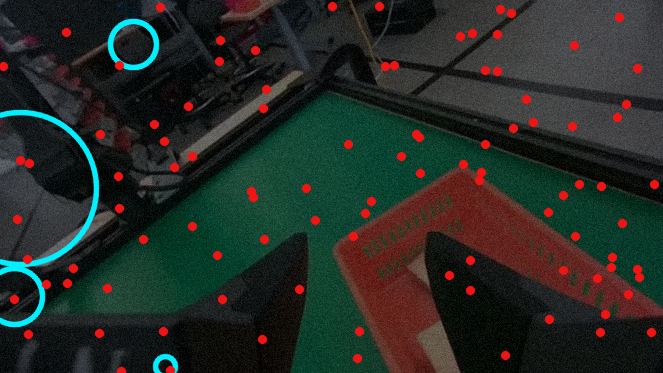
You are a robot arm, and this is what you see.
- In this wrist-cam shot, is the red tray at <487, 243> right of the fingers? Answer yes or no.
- yes
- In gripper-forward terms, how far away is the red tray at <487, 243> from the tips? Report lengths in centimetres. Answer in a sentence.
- The along-axis distance from the fingertips to the red tray at <487, 243> works out to 11.4 cm.
